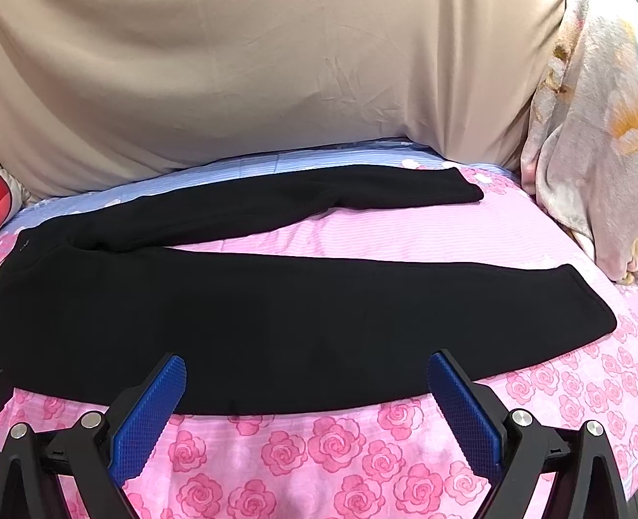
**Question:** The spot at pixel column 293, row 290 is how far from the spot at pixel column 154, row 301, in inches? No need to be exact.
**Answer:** 6 inches

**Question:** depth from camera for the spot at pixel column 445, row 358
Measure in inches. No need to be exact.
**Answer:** 4 inches

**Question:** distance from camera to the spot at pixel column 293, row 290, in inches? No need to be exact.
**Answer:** 11 inches

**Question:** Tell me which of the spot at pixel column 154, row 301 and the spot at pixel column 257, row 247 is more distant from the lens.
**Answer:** The spot at pixel column 257, row 247

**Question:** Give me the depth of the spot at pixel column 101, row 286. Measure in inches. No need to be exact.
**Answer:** 11 inches

